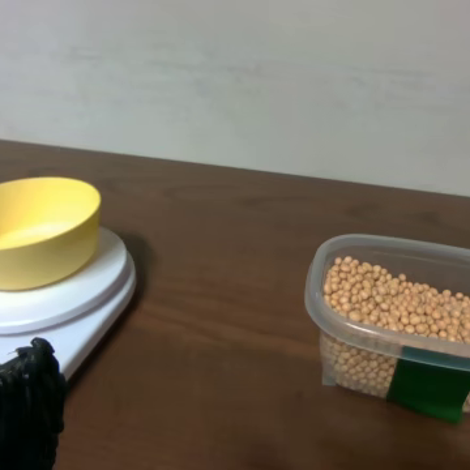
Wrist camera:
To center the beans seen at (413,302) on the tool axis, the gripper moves 0.106 m to the right and 0.101 m down.
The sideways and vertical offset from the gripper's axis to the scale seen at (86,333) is 0.131 m to the left and 0.123 m down.
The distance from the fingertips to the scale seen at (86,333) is 0.252 m.
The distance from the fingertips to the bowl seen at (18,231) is 0.356 m.
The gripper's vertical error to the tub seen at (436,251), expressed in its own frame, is 0.080 m down.
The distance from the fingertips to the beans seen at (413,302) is 0.236 m.
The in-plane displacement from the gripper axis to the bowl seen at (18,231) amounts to 0.220 m to the left and 0.083 m down.
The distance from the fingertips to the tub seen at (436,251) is 0.275 m.
